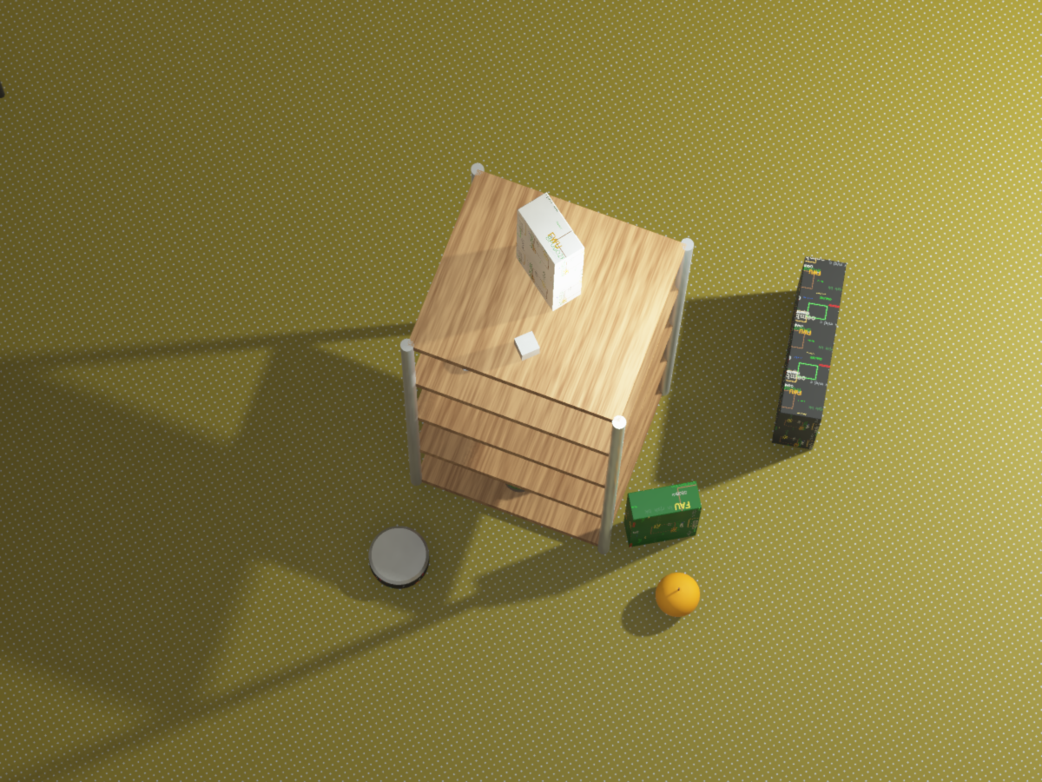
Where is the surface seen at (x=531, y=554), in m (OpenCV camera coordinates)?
(0.015, 0.232, 5.408)

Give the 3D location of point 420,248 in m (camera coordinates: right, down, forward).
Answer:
(-0.145, -0.207, 5.533)

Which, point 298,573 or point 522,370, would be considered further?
point 298,573

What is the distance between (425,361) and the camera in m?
4.960

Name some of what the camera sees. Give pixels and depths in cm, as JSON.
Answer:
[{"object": "cube", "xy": [526, 346], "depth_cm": 477.1}, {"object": "box", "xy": [662, 513], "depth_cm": 526.2}]

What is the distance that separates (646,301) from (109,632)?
3.376ft

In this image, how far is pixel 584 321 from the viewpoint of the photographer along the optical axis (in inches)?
189.21

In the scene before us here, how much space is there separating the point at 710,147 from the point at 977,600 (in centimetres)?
77.1

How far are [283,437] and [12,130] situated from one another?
2.016 ft

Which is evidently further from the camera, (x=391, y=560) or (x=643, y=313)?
(x=391, y=560)

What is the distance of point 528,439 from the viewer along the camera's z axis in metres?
5.101

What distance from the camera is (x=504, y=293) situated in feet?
15.799

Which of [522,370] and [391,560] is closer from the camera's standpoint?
[522,370]

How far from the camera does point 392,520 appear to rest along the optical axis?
542.0 cm

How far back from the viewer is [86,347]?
5487 mm

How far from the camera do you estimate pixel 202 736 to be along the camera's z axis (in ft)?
17.494

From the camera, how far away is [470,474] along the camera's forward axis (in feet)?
17.797

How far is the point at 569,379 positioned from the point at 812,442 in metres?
0.731
